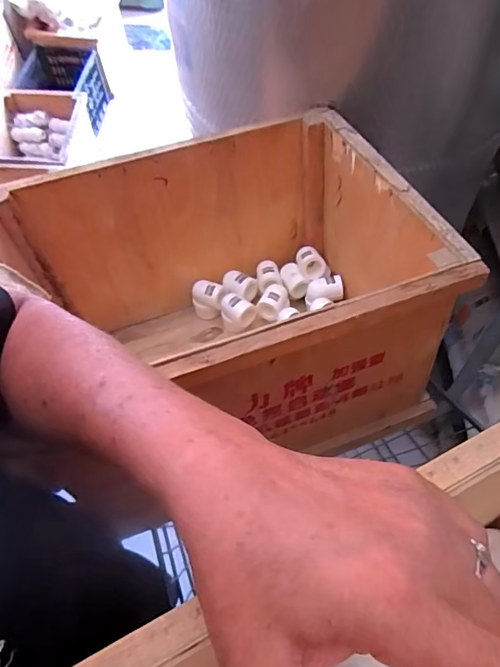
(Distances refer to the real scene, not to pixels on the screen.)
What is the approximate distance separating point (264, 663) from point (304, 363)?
0.301 meters

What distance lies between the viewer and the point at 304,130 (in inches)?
22.92

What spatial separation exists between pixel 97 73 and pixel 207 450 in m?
2.542

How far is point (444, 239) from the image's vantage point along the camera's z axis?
0.414 meters

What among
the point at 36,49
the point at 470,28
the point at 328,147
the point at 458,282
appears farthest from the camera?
the point at 36,49

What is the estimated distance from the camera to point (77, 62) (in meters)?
2.295

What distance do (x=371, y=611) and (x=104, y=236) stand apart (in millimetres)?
583

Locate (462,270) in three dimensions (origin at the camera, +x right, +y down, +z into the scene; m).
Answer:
(0.183, -0.053, 0.386)

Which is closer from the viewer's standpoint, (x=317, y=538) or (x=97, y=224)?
(x=317, y=538)

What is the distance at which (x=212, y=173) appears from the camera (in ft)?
1.996

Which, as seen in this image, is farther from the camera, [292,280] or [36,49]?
[36,49]

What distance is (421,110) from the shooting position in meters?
0.892

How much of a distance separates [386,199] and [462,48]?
480 mm

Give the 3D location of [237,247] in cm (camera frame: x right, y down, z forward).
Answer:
(-1.5, -12.4, 69.3)

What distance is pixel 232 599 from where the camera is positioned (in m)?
0.135

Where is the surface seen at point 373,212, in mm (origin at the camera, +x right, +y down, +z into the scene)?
(143, -137, 532)

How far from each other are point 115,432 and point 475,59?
0.891 metres

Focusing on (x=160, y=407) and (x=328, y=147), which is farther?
(x=328, y=147)

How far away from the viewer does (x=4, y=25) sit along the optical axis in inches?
90.41

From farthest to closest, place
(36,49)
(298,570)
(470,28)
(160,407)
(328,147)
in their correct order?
(36,49) → (470,28) → (328,147) → (160,407) → (298,570)

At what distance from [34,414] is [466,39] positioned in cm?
85.9

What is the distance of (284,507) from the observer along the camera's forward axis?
14.6cm

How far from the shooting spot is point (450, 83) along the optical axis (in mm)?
841
